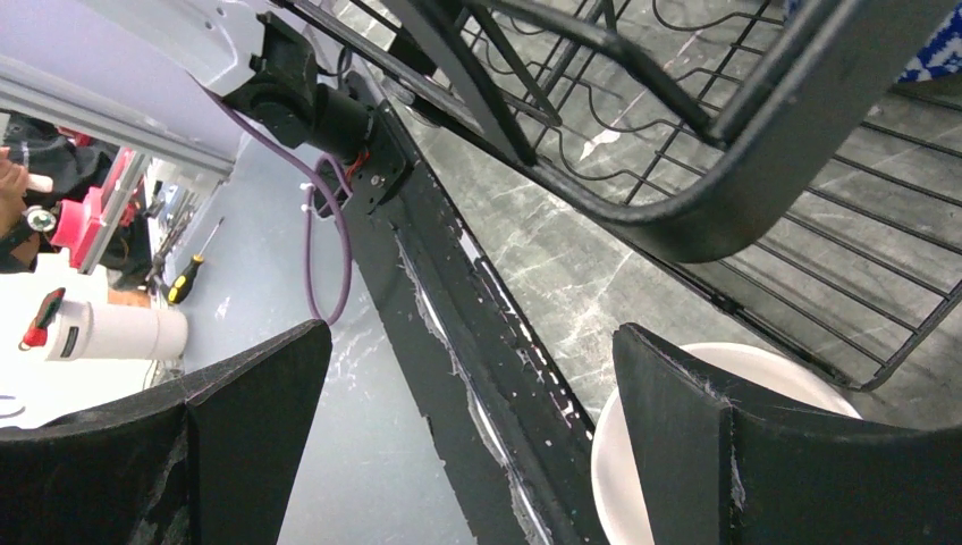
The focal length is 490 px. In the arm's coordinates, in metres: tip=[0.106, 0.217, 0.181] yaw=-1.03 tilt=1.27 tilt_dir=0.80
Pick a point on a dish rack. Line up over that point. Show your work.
Dish rack: pixel (843, 286)
Spot straight below the gripper: (680, 375)
Offset right in the picture ≈ 0.084 m
Offset up in the picture ≈ 0.037 m
Picture right, in the arm's axes = (cos(yaw), sin(yaw)) = (cos(-1.03), sin(-1.03)) = (0.515, -0.857)
Picture up, in the arm's axes = (-sin(yaw), cos(yaw)) = (0.857, 0.515)
Move = offset right × picture right + offset up × picture up = 0.084 × (0.515, -0.857) + 0.037 × (0.857, 0.515) = (0.075, -0.053) m
Target = tip + move = (0.106, 0.217) + (0.075, -0.053) = (0.181, 0.164) m
Length of the move = √(0.075² + (-0.053)²) = 0.092 m
Already lined up (within 0.02 m)? 0.092 ≥ 0.02, so no
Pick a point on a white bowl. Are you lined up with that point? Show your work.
White bowl: pixel (762, 368)
Spot straight below the gripper: (680, 375)
Offset right in the picture ≈ 0.055 m
Offset up in the picture ≈ -0.005 m
Picture right, in the arm's axes = (cos(yaw), sin(yaw)) = (cos(-1.03), sin(-1.03)) = (0.515, -0.857)
Picture up, in the arm's axes = (-sin(yaw), cos(yaw)) = (0.857, 0.515)
Move = offset right × picture right + offset up × picture up = 0.055 × (0.515, -0.857) + (-0.005) × (0.857, 0.515) = (0.024, -0.050) m
Target = tip + move = (0.106, 0.217) + (0.024, -0.050) = (0.130, 0.167) m
Length of the move = √(0.024² + (-0.050)²) = 0.055 m
Lined up (within 0.02 m)? 0.055 ≥ 0.02, so no
